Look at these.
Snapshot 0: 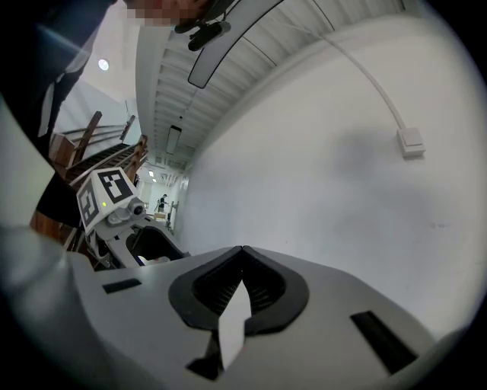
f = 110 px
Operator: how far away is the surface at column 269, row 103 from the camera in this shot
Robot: It's about 77 cm away.
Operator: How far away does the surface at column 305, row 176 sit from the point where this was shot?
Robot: Somewhere near 48 cm.
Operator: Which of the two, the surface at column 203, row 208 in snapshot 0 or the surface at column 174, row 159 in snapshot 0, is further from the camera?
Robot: I think the surface at column 174, row 159 in snapshot 0.
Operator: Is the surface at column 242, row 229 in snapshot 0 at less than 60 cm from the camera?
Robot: no
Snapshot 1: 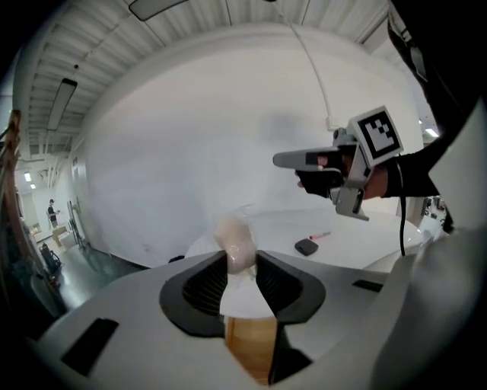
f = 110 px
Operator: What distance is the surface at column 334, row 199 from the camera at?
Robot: Approximately 16 cm.
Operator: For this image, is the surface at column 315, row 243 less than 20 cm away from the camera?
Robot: no
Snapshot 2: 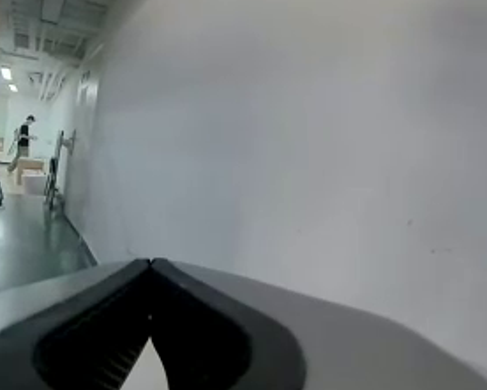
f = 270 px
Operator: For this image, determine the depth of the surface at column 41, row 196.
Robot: I'd say 313 cm.
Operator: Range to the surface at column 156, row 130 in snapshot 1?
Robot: Maybe 69 cm.
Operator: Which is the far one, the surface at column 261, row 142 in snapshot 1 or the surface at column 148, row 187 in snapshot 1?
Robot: The surface at column 148, row 187 in snapshot 1 is further away.
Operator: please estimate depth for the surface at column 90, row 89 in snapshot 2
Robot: Somewhere near 226 cm.
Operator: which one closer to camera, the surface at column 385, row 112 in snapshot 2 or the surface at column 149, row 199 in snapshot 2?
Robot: Closer: the surface at column 385, row 112 in snapshot 2
